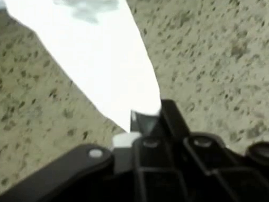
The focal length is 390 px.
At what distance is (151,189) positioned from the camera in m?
0.098

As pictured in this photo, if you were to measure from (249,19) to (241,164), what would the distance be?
0.543 feet

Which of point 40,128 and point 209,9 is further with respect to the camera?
point 209,9

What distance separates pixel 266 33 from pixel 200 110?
0.221 ft

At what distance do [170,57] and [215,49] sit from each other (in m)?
0.029

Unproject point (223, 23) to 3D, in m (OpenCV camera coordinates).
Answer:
(0.058, -0.051, 0.262)

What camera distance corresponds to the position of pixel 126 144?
0.448 feet

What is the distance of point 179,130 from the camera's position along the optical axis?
143 mm

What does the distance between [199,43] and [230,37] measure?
0.065 ft

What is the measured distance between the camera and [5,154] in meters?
0.236

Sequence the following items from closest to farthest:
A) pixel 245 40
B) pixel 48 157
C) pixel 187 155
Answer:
1. pixel 187 155
2. pixel 48 157
3. pixel 245 40

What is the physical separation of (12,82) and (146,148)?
15.0cm

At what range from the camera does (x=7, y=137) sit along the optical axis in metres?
0.239

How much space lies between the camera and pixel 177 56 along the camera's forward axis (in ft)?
0.839

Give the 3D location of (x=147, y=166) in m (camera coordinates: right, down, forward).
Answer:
(0.003, 0.018, 0.110)

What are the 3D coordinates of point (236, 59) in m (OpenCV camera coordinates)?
(0.065, -0.027, 0.257)

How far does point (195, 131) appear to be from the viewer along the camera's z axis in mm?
246

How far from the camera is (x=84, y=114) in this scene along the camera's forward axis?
245 mm

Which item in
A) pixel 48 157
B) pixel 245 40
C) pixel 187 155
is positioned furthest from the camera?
pixel 245 40

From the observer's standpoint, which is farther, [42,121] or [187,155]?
[42,121]

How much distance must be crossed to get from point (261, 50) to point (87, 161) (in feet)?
0.587

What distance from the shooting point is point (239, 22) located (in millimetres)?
263
